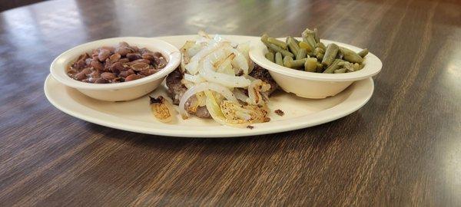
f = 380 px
Estimate the true distance between the white bowl at 314,79 and the bowl of green beans at 313,63. I need it in centimeters.
Answer:
Approximately 2.2 centimetres.
Give the depth of the white bowl at 314,79 relative to the camera. I need it in centimeters.
Answer:
Approximately 32.6 centimetres.
Depth reading at the surface at 202,178? I need it in centimeters.
Answer:
Approximately 27.3 centimetres.
